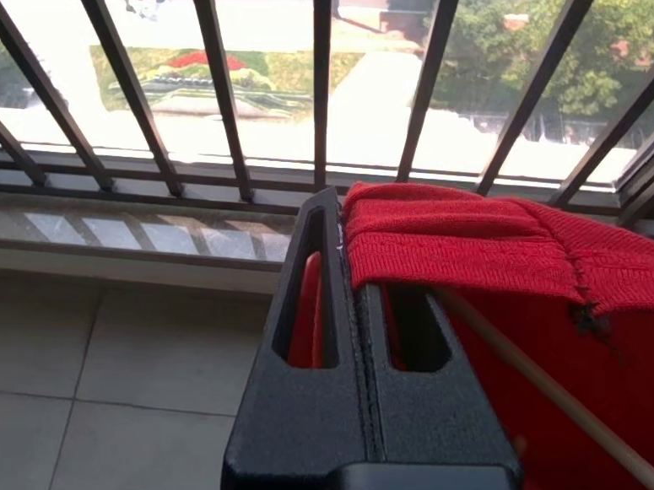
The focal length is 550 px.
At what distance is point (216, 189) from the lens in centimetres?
104.7

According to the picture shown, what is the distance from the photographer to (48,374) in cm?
120.5

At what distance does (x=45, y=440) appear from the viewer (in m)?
1.16

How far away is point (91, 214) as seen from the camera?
41.21 inches

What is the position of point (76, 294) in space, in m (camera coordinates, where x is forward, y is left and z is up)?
(1.264, 0.590, -0.117)

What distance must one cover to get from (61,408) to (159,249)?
0.46m

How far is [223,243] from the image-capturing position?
1.04 meters

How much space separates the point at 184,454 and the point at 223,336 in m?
0.26

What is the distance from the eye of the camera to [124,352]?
122.9 centimetres

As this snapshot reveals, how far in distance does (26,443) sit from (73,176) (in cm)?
58.7

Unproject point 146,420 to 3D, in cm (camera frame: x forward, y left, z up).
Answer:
(117.8, 39.2, -37.9)

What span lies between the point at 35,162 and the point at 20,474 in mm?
653

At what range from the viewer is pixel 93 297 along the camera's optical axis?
49.90 inches

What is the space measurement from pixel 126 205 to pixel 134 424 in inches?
18.90

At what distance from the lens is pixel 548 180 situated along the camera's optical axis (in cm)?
103.7

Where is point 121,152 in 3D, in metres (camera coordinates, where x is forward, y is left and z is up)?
(1.012, 0.388, 0.174)

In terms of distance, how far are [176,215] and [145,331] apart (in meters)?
0.35

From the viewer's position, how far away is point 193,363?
4.017 ft
